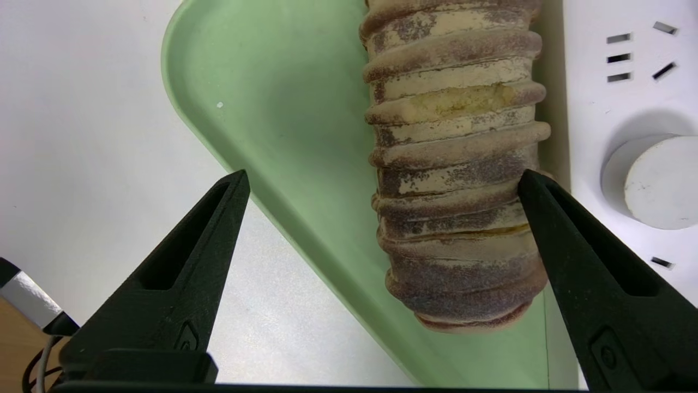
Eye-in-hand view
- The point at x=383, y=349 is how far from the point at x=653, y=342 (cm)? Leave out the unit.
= 14.4
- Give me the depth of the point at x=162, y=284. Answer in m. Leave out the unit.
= 0.079
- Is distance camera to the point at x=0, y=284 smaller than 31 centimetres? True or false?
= true
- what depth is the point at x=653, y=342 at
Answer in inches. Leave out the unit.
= 2.4
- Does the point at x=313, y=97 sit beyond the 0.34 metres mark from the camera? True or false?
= false
